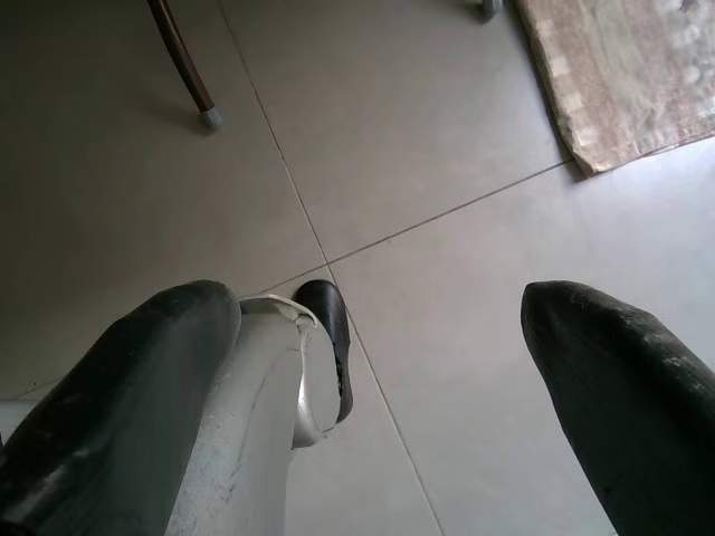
Prompt: So how far away from us is pixel (x=332, y=286) in this picture?
Response: about 62.8 cm

Prompt: Is pixel (x=603, y=344) further away from the camera than pixel (x=400, y=125)?
Response: no

Prompt: Need to know the nearer one: pixel (x=246, y=240) or pixel (x=612, y=381).
Response: pixel (x=612, y=381)

Prompt: Depth to pixel (x=325, y=463), please.
Response: about 64.5 cm

